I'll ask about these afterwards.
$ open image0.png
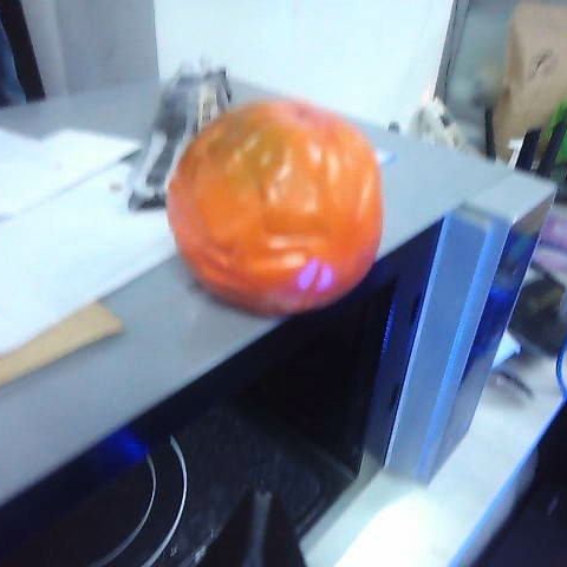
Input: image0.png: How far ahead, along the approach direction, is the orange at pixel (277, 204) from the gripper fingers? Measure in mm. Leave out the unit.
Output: 89
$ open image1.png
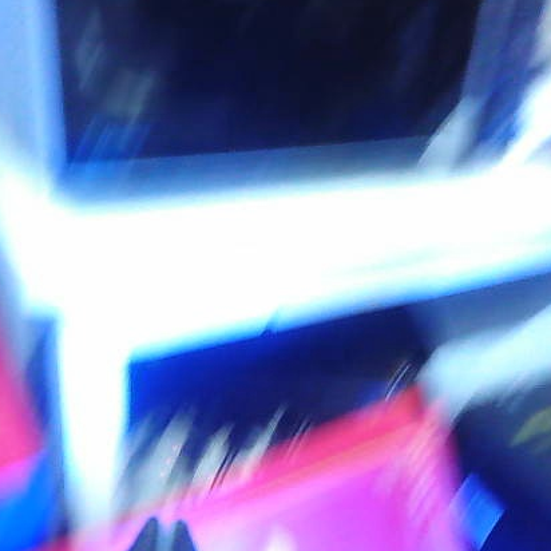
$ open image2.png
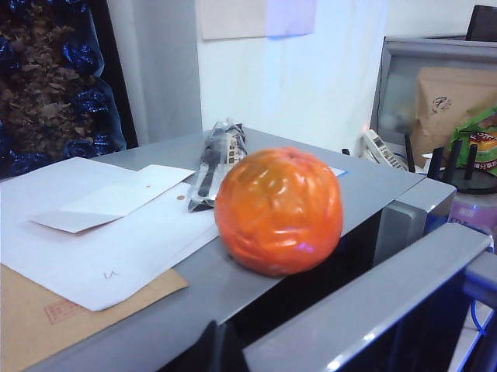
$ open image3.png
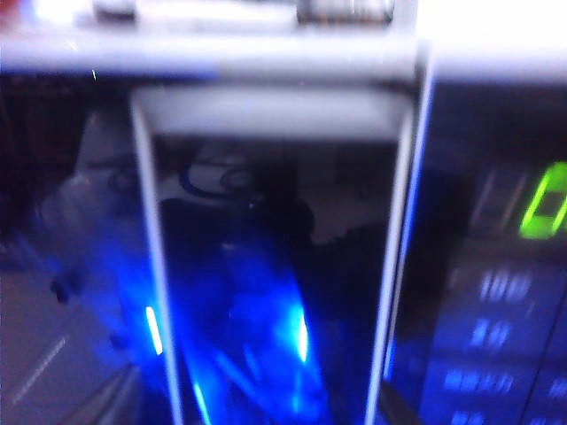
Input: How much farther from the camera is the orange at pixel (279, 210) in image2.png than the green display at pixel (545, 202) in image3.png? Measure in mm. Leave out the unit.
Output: 97
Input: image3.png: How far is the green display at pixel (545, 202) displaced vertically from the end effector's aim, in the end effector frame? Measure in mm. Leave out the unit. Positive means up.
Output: 39
